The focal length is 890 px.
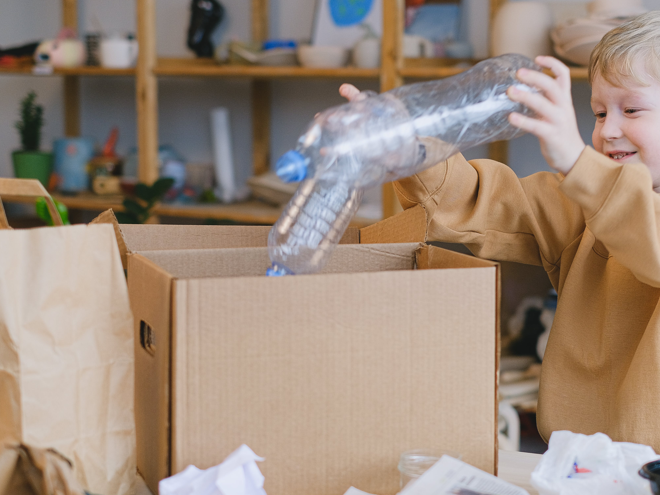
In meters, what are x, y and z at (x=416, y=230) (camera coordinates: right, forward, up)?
(0.10, 1.00, 0.02)

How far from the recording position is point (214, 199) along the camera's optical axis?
3047 mm

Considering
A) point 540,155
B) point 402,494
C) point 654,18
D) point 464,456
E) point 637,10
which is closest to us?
point 402,494

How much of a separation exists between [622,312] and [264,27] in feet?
7.62

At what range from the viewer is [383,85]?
253cm

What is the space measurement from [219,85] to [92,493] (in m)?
2.70

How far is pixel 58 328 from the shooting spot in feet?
2.43

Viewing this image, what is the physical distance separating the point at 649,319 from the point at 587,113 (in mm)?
1707

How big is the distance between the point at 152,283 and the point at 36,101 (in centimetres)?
312

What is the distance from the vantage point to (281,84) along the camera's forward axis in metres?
3.19

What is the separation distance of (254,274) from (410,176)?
9.2 inches

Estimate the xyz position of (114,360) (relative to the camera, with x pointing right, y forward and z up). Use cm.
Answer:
(-18, 77, -10)

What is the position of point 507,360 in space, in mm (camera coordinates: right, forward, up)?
(499, 2477, -320)

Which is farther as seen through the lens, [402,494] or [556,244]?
[556,244]

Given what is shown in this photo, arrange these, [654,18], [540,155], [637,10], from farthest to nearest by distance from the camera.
[540,155] > [637,10] > [654,18]

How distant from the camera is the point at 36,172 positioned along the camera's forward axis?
3.24 meters

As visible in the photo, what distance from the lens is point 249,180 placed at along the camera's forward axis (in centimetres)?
298

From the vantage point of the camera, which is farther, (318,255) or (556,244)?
(556,244)

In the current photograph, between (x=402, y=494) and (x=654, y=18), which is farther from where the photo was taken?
(x=654, y=18)

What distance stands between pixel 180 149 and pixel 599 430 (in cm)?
255

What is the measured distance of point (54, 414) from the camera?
0.74 meters

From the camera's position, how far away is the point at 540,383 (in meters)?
1.14

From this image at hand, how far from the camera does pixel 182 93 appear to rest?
3.37m
